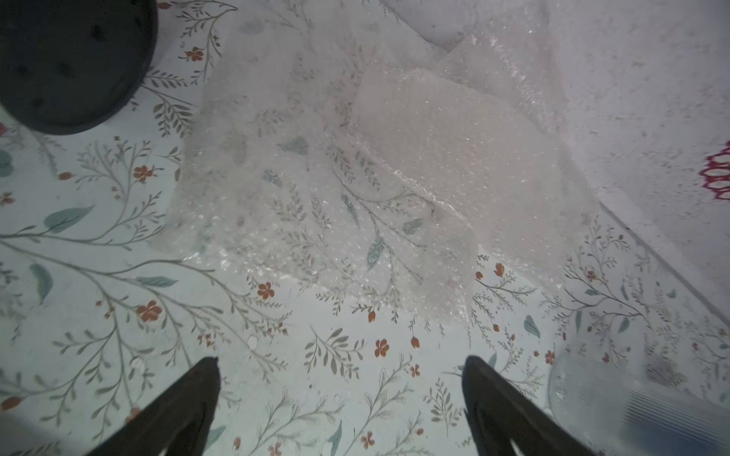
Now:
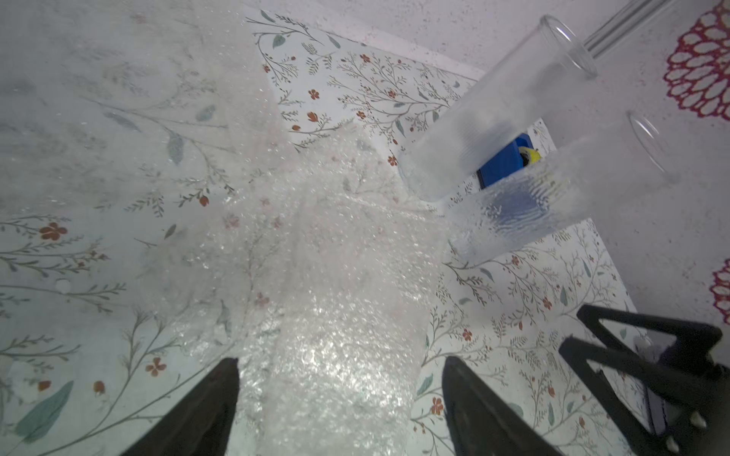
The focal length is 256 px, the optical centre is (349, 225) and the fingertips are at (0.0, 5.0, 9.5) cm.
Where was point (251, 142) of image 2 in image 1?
[438, 274]
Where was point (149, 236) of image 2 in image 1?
[320, 331]
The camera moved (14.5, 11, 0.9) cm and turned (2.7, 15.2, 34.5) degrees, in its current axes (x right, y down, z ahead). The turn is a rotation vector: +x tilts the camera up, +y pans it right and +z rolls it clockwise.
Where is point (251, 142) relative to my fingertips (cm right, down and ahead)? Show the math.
In image 1: (438, 274)
Lens distortion: small
Corrected for the turn = (438, 274) rotated by (-2.7, -15.2, -34.5) degrees = (385, 246)
Shift in x = 385 - 251 = 134 px
Pixels from centre = 385 - 349 = 36 px
Depth = (focal length * move right - pixels from centre * move ahead) / shift = (256 * 14.5 - 36 * 0.9) / 134 = (3712 - 32.4) / 134 = 3679.6 / 134 = 27.5 cm
Right of the camera: about -10.5 cm
Down from the camera: about -8.4 cm
From the fingertips = (right, down, depth) - fingertips = (-10.5, -8.4, 27.5) - (0.0, 5.0, 9.5) = (-10.5, -13.4, 18.0) cm
Is that point where the fingertips would close? no
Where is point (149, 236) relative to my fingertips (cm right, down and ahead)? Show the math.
In image 1: (320, 331)
Lens distortion: small
Corrected for the turn = (320, 331) rotated by (-2.7, -15.2, -34.5) degrees = (325, 367)
Shift in x = 325 - 149 = 176 px
Pixels from centre = 325 - 349 = -24 px
Depth = (focal length * move right - pixels from centre * move ahead) / shift = (256 * 14.5 - (-24) * 0.9) / 176 = (3712 - (-21.6)) / 176 = 3733.6 / 176 = 21.2 cm
Right of the camera = (x - centre x) * depth / focal length = (149 - 349) * 21.2 / 256 = -16.6 cm
Down from the camera = (y - centre y) * depth / focal length = (236 - 225) * 21.2 / 256 = 0.9 cm
From the fingertips = (right, down, depth) - fingertips = (-16.6, 0.9, 21.2) - (0.0, 5.0, 9.5) = (-16.6, -4.1, 11.7) cm
Is that point where the fingertips would close? no
